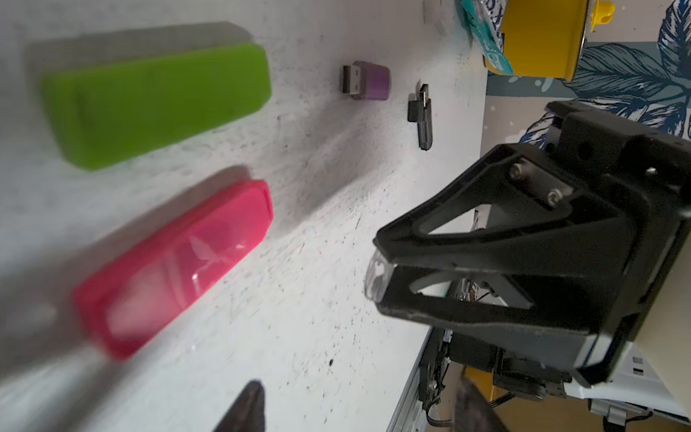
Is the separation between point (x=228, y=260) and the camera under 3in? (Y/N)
N

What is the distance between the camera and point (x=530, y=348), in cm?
It's about 14.2cm away.

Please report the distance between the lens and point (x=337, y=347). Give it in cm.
Roughly 21.2cm.

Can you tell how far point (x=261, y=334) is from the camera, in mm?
147mm from the camera.

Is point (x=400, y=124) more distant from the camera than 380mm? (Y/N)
N

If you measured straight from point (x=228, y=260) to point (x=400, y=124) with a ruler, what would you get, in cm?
About 17.1cm.

